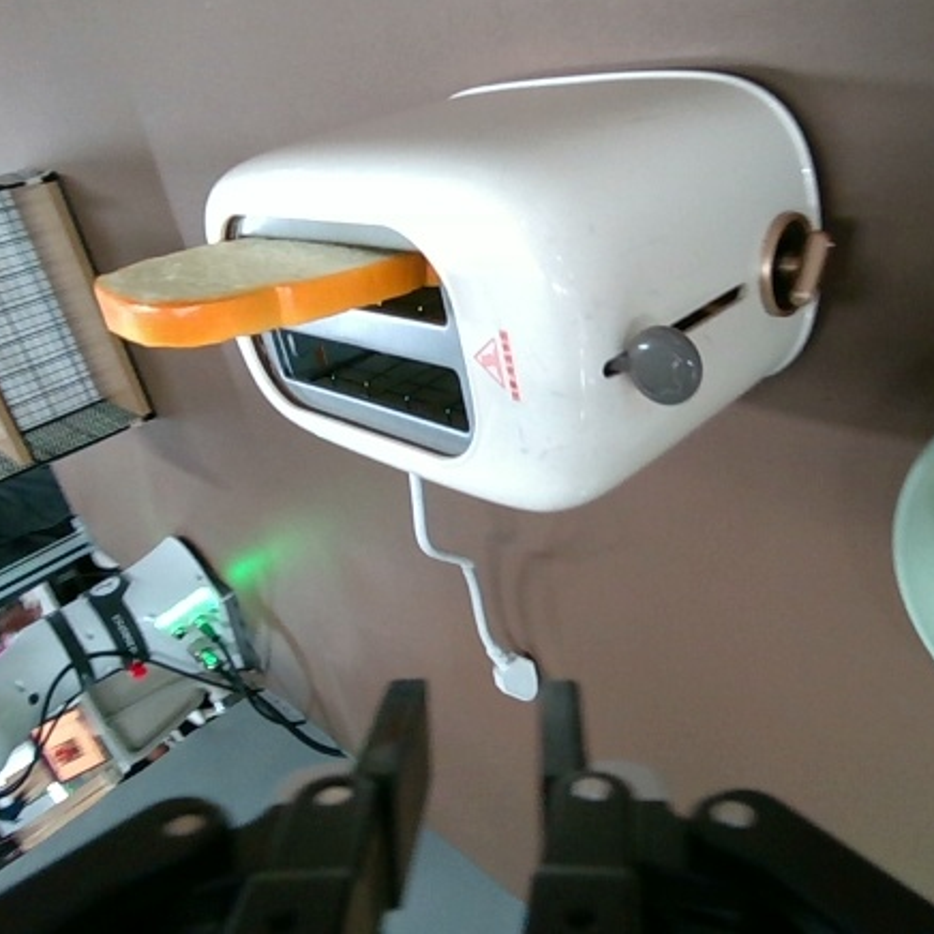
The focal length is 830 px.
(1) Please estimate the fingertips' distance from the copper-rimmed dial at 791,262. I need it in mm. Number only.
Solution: 218
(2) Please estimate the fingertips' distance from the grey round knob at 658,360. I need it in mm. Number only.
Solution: 120
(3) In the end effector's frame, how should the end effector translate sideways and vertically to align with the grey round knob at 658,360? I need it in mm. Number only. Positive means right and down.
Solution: (44, -59)
